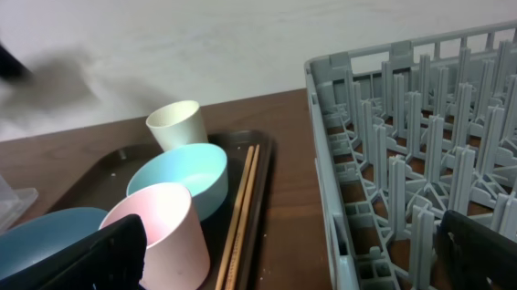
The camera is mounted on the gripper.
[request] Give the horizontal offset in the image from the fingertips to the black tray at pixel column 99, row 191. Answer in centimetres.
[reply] Left by 27.7 cm
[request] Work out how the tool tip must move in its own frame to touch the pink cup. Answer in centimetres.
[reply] Left by 8.6 cm, then down by 12.1 cm, then forward by 9.1 cm
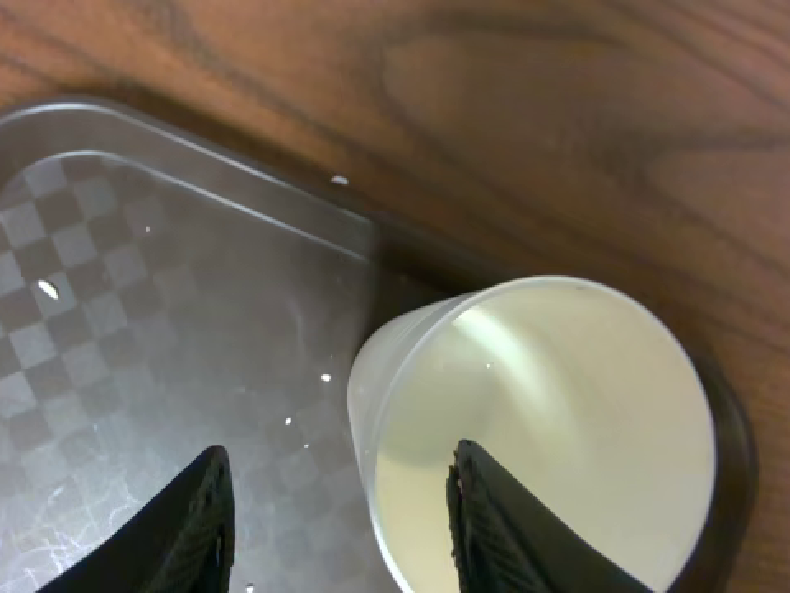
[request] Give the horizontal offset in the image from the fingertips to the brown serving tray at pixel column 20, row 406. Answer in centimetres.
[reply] Left by 10.3 cm
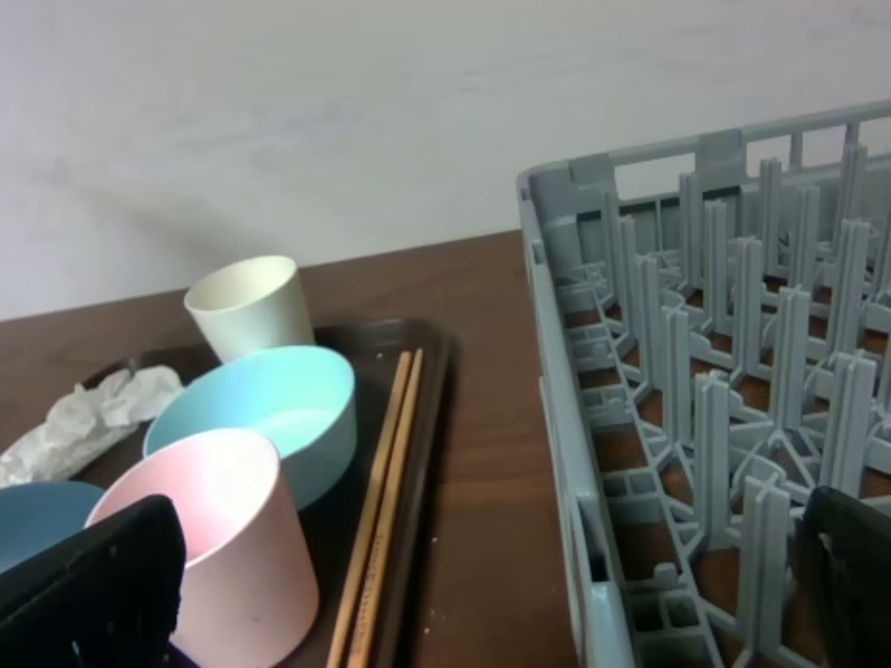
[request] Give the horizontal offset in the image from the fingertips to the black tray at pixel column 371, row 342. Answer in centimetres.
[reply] Left by 8.4 cm
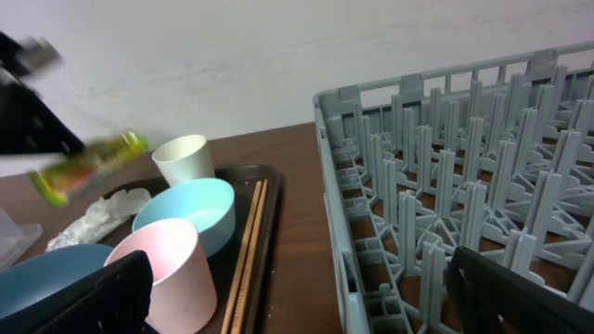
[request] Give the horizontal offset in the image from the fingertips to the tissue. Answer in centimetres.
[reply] Left by 25.9 cm
